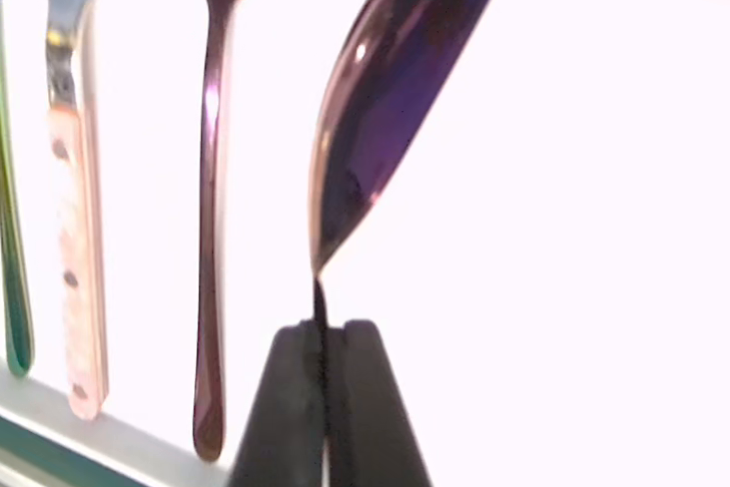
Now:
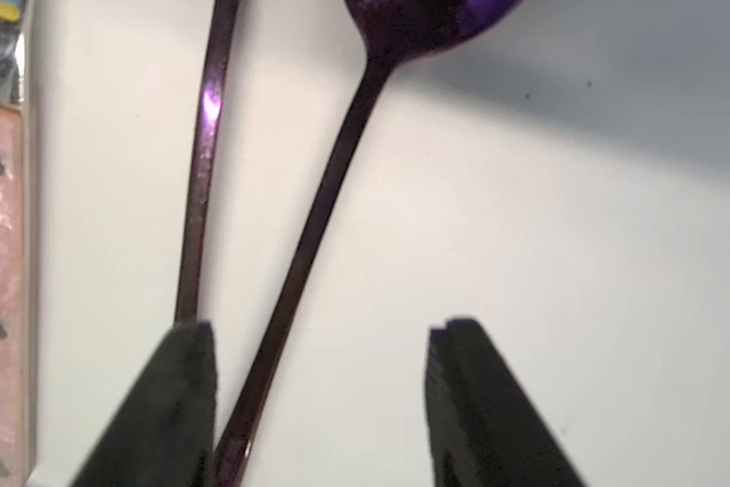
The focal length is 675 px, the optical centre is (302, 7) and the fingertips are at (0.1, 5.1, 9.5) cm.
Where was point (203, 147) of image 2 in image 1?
[208, 134]
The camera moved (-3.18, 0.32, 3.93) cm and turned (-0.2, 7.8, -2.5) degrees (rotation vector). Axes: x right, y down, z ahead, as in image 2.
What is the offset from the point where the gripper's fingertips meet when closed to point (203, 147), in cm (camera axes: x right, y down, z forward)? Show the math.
In image 1: (208, 134)
Lens distortion: small
With the camera's turn undone = (208, 134) rotated by (0.2, -7.8, 2.5) degrees = (106, 129)
Shift in x = 106 - 203 = -97 px
Pixels from centre = 106 - 302 = -196 px
Depth = (focal length * move right - pixels from centre * move ahead) / shift = (675 * (-3.18) - (-196) * 3.93) / (-97) = (-2146.5 - (-770.28)) / (-97) = -1376.22 / (-97) = 14.2 cm
Right of the camera = (x - centre x) * depth / focal length = (203 - 302) * 14.2 / 675 = -2.1 cm
Down from the camera = (y - centre y) * depth / focal length = (147 - 7) * 14.2 / 675 = 2.9 cm
From the fingertips = (right, down, depth) - fingertips = (-2.1, 2.9, 14.2) - (0.1, 5.1, 9.5) = (-2.2, -2.2, 4.7) cm
Between the fingers? no
